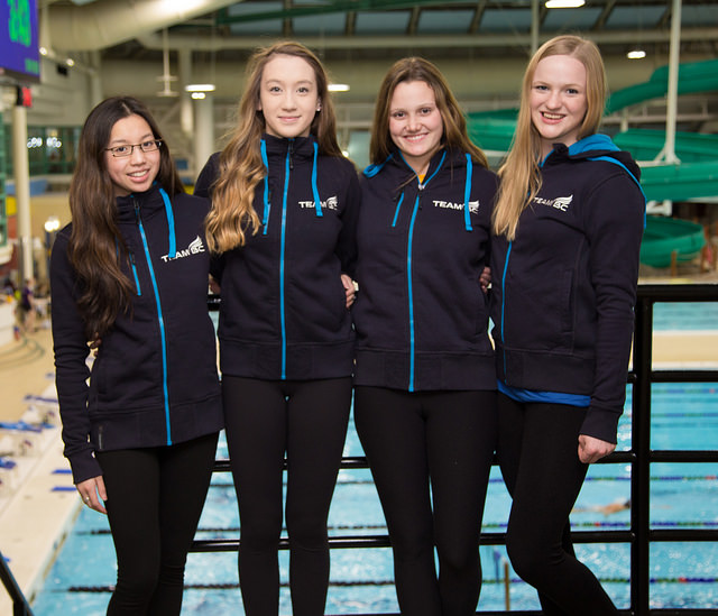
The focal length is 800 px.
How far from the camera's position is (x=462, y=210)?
1.85m

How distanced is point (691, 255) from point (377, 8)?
24.3 feet

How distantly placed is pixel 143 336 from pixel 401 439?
620 mm

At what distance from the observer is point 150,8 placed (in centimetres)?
1177

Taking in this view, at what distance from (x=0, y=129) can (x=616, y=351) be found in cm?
1195

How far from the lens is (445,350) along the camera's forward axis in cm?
180

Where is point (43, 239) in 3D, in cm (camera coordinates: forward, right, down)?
(1614, -639, -138)

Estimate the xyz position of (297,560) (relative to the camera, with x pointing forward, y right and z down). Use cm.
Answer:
(184, -14, 58)

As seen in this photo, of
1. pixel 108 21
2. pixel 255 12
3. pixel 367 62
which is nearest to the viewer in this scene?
pixel 108 21

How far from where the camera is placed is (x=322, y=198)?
1.86 meters

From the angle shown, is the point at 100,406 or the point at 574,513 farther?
the point at 574,513

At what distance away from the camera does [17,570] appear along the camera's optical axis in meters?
4.68

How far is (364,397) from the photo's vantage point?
1831mm

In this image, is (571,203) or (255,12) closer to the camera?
(571,203)

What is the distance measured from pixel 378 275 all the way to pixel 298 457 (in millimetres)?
455

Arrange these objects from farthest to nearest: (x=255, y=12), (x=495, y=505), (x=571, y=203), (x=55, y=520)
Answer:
(x=255, y=12) > (x=495, y=505) > (x=55, y=520) > (x=571, y=203)

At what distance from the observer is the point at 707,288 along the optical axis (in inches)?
75.0

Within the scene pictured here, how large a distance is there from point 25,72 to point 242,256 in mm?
5261

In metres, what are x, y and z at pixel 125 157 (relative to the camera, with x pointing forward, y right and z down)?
(1.77, -0.52, -0.33)

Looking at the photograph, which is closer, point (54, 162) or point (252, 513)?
point (252, 513)

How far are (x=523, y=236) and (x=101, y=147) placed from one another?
3.11 ft

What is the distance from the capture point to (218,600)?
590 centimetres

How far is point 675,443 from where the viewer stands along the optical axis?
8.52m
